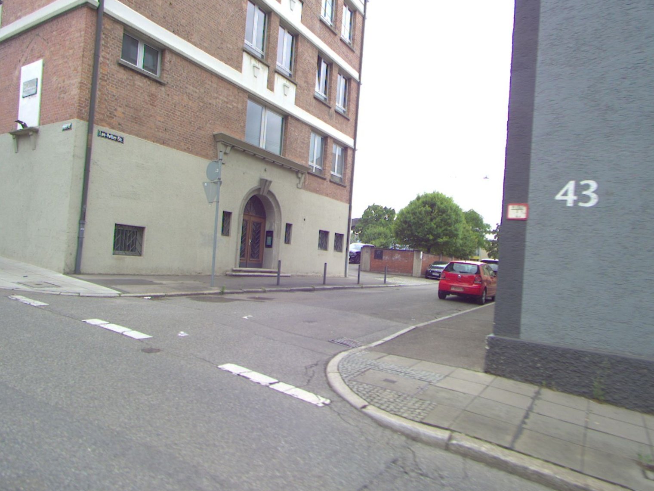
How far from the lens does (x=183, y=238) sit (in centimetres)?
1462

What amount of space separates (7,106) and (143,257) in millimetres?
6596

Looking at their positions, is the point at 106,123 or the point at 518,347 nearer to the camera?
the point at 518,347

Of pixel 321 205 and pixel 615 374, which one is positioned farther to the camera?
pixel 321 205

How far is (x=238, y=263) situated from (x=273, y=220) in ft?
9.73

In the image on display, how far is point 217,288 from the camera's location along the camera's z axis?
40.4 ft

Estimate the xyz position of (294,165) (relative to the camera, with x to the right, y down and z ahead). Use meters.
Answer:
(-1.45, -3.43, 19.05)

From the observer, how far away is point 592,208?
16.4 ft

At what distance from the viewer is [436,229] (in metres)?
36.4

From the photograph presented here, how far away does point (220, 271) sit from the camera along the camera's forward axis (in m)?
16.0

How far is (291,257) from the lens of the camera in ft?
64.4

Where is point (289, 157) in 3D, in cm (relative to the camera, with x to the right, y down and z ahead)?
(-167, -381, 1928)

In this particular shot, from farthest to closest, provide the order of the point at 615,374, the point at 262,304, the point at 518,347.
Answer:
the point at 262,304 → the point at 518,347 → the point at 615,374

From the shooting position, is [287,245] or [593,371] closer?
[593,371]

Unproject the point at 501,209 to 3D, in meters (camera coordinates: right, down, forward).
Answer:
(2.29, -0.45, 5.51)

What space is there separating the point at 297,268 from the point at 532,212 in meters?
15.3

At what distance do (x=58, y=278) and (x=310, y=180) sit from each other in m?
12.2

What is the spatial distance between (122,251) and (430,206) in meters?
27.6

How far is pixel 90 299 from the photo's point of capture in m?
8.91

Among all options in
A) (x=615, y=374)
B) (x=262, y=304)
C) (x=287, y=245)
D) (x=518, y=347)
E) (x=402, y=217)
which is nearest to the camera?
(x=615, y=374)

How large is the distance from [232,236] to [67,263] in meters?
6.04

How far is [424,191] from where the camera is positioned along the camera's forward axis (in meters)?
37.2

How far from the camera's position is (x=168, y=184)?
14.0 metres
